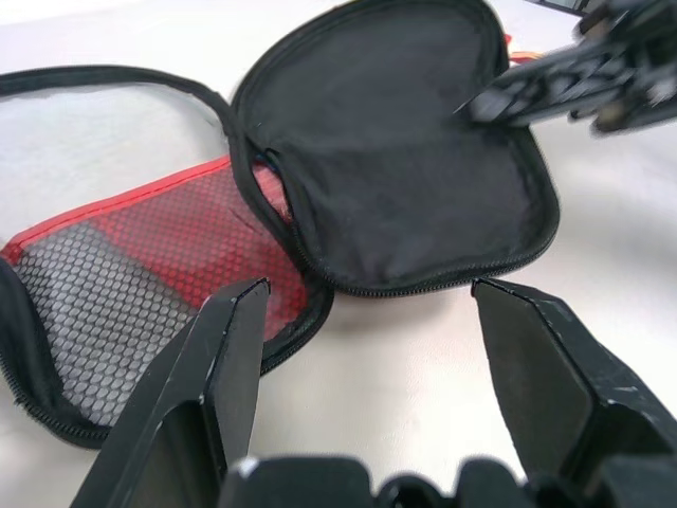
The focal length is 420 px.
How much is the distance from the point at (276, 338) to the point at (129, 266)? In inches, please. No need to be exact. 3
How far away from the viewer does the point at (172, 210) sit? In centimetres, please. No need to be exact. 21
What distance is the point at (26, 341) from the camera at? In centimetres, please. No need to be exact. 15
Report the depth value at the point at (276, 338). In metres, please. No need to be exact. 0.17
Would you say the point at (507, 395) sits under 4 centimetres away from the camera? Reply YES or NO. NO
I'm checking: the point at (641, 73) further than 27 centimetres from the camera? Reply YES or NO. NO
